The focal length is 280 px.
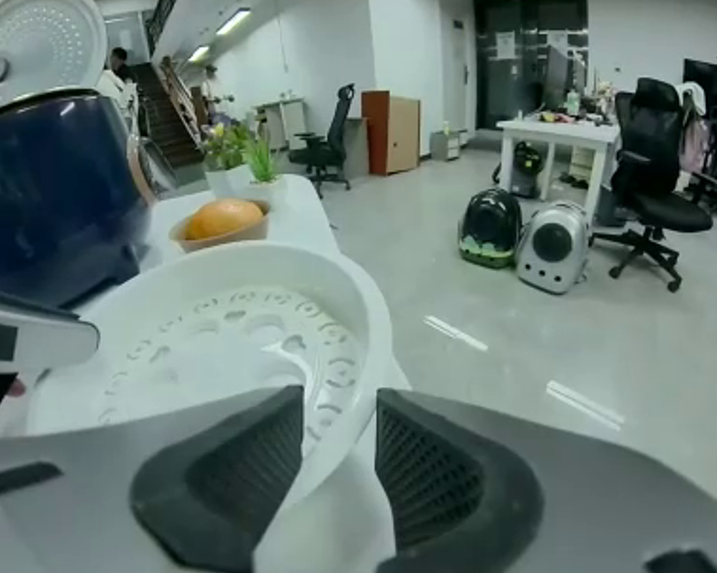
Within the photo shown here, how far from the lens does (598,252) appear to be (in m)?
1.582

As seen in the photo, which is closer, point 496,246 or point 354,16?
point 496,246

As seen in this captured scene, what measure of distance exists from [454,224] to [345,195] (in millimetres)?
1210

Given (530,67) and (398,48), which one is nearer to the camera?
(398,48)

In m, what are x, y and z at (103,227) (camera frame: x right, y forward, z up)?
(-0.270, 0.232, 0.055)

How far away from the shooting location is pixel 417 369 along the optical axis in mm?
1104

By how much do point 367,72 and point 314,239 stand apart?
11.228 feet

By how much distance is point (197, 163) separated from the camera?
4312 mm

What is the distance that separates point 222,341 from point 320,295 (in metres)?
0.075

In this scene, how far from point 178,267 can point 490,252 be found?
157.0 cm

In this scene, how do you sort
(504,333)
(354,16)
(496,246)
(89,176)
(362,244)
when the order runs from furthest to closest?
(354,16), (362,244), (496,246), (504,333), (89,176)

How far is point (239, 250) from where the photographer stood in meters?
0.207

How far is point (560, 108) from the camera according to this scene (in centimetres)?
172.1

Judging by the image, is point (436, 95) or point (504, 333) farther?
point (436, 95)

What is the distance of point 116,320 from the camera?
14.6 cm

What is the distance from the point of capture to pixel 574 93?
65.96 inches

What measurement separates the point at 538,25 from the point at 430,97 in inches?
88.08

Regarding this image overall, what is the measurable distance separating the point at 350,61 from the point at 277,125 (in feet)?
5.490

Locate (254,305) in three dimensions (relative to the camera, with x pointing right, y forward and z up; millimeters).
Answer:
(-80, 212, -16)

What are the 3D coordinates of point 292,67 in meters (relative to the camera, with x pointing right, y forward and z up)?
(-0.975, 3.467, 3.281)

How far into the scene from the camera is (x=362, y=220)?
228.0 centimetres

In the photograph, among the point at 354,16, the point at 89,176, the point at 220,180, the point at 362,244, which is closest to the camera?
the point at 89,176

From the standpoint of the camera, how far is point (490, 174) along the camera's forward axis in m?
3.132
